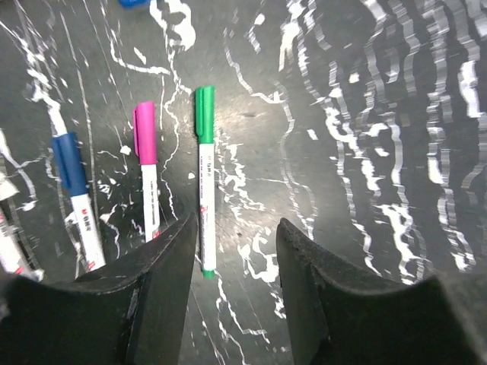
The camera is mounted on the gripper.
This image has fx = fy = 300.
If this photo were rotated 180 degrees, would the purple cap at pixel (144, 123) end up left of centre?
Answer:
no
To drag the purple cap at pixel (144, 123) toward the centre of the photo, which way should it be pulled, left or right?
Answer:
right
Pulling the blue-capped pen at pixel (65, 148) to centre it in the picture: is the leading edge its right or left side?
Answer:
right
